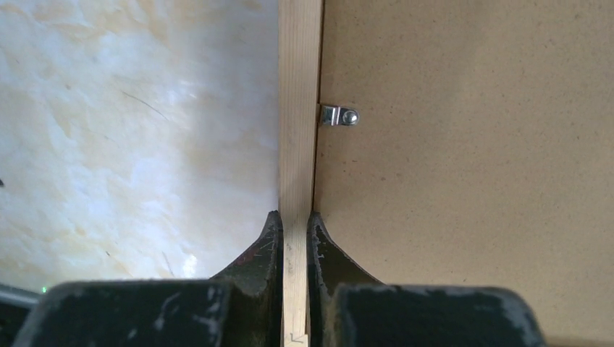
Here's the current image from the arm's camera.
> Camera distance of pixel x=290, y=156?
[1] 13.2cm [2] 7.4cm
[1]
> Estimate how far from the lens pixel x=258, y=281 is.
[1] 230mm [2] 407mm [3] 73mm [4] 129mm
[3]
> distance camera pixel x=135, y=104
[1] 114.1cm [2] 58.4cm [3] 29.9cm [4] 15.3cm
[4]
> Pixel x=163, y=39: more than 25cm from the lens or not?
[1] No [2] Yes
[1]
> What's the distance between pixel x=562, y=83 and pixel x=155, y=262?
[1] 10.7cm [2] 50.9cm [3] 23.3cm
[3]
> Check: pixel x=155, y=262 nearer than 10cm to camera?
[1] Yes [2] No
[2]
